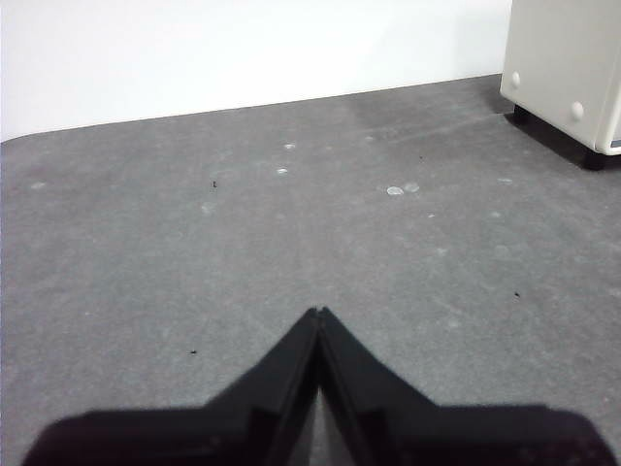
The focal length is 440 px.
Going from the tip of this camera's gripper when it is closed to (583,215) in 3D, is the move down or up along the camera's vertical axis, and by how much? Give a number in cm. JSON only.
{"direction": "up", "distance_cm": 4.5}

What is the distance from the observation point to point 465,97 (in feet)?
2.149

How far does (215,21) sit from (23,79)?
286mm

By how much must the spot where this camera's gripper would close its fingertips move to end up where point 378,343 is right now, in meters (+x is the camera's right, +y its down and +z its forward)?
(0.037, 0.039, 0.152)

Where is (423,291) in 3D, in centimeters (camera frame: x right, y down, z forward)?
(7.5, 4.1, 31.1)

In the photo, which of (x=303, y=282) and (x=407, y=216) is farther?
(x=407, y=216)

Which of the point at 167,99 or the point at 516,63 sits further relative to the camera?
the point at 167,99

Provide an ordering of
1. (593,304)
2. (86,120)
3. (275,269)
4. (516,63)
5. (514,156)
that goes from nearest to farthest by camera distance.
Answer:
(593,304)
(275,269)
(514,156)
(516,63)
(86,120)

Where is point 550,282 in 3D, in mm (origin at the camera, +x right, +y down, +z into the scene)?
(163, 34, 309)

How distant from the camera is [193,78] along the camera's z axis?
0.669 metres

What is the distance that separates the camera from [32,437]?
240mm

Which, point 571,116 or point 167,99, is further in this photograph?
point 167,99

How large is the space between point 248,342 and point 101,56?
0.544 m

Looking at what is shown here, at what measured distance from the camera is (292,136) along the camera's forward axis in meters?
0.584

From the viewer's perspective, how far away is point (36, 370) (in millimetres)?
280

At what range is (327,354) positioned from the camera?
10.1 cm

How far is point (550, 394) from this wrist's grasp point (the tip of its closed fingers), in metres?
0.176

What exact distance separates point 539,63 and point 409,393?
0.501m

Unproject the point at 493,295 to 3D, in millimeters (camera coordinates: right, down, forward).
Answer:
(120, 42, 303)

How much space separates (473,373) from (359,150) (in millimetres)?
330

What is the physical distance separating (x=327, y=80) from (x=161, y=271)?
1.534 feet

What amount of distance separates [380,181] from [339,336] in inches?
14.25

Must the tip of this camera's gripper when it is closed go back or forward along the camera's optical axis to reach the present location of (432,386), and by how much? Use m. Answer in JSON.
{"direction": "forward", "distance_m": 0.122}

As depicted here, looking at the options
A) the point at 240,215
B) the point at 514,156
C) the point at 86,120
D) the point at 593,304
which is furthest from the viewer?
the point at 86,120

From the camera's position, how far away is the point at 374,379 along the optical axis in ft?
0.287

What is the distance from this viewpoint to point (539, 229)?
1.189 ft

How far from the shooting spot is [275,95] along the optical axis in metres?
0.705
